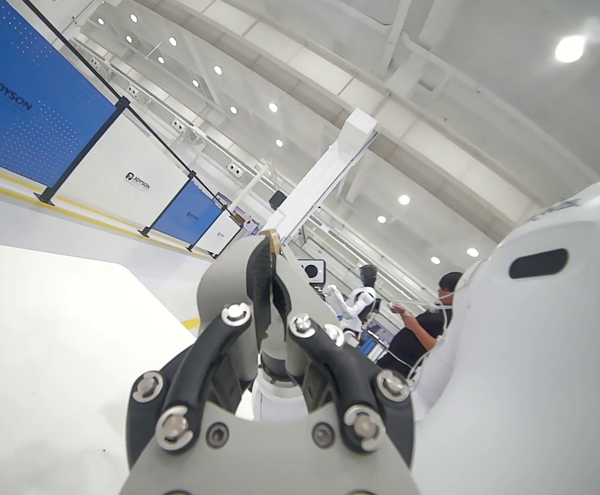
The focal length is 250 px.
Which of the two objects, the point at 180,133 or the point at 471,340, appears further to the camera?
the point at 180,133

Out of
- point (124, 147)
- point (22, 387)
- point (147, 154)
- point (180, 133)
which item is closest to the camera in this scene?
point (22, 387)

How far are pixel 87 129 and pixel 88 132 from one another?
0.090ft

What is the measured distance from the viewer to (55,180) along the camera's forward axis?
6.333 feet

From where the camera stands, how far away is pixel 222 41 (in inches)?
207.71

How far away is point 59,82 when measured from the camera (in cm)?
153.3

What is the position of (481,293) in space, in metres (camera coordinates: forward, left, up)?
(0.293, -0.209, -0.053)

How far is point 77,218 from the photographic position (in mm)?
2107

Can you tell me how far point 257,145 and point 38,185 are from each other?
545.3 cm

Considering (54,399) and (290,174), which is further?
(290,174)

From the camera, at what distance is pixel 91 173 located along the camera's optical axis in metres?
2.192

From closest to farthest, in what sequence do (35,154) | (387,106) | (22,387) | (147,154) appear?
(22,387)
(35,154)
(147,154)
(387,106)

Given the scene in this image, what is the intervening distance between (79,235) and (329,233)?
560.4 cm

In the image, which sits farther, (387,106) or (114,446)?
(387,106)

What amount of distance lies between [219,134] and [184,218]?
3826 millimetres

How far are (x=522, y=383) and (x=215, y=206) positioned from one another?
4.661m

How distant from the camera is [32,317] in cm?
33.6

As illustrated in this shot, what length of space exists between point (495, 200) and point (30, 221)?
5938mm

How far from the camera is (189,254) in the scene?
14.220 feet

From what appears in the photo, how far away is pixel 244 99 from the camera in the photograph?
18.910ft

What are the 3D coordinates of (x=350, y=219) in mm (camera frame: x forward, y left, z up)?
(6890, -1360, 761)

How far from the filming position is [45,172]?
1817 mm

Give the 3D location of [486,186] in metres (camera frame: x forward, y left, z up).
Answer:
(4.376, -3.149, 1.025)
